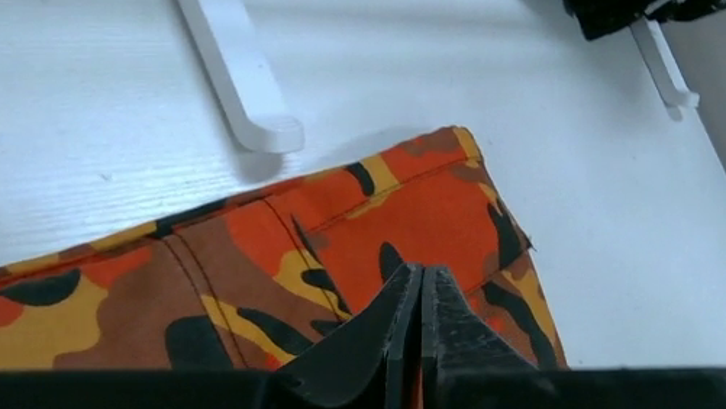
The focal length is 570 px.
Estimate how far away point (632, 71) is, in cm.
63.0
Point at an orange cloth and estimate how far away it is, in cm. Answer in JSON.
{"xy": [409, 197], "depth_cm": 33.5}
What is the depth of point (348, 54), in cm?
39.9
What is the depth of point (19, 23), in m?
0.280
